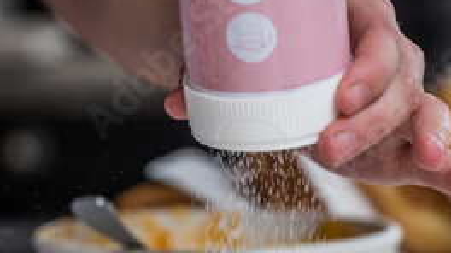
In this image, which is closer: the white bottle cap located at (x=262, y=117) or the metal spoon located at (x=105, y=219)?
The white bottle cap

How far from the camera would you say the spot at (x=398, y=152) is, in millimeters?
686 mm

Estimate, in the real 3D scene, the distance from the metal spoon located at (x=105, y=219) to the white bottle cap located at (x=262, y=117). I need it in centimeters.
19.6 cm

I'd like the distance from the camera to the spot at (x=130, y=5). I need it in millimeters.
769 mm

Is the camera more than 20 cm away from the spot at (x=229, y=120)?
Yep

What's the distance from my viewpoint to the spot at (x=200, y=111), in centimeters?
56.5 cm

